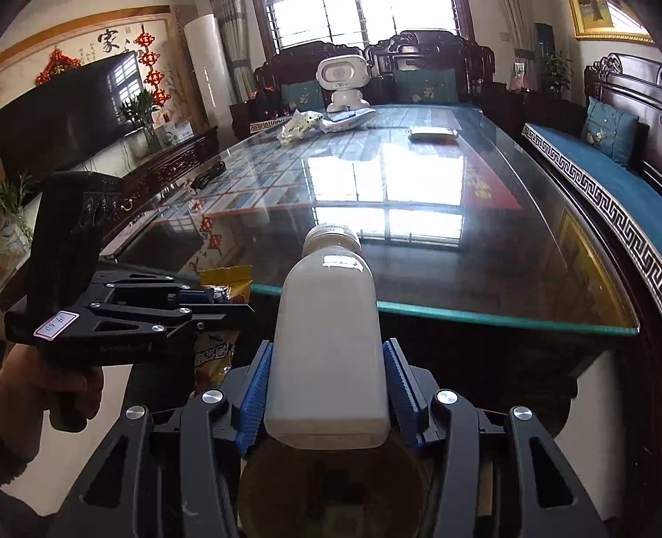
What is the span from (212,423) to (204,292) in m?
0.14

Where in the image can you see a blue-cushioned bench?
(609,177)

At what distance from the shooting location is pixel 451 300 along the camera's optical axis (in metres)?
0.21

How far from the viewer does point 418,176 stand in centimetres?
41.1

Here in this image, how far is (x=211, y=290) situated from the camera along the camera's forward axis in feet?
0.62

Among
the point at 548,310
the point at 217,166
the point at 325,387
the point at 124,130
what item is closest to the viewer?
the point at 325,387

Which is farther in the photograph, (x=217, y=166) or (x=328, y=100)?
(x=328, y=100)

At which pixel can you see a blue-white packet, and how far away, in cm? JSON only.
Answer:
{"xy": [350, 118], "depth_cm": 74.6}

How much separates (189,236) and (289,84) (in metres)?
2.44

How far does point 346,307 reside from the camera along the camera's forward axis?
11.5 centimetres

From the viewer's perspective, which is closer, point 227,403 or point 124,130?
point 227,403

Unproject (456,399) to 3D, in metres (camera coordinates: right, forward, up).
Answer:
(0.040, 0.071, -0.041)

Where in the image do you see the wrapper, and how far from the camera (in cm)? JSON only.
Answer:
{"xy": [225, 282], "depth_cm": 20.0}

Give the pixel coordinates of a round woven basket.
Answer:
(332,497)

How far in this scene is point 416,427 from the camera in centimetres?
6.7

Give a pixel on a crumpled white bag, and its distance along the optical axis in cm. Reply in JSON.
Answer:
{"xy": [300, 124], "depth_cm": 72.6}

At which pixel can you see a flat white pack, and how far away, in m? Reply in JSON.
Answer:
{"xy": [431, 134], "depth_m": 0.568}

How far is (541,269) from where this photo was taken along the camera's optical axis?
0.21 metres

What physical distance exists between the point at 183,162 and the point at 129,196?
0.53m

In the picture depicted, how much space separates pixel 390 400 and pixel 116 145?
2.58 meters

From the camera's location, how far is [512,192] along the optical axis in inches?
13.28

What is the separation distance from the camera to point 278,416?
0.09 m

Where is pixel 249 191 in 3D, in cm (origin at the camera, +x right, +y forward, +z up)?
(-15.2, 47.4, 14.6)
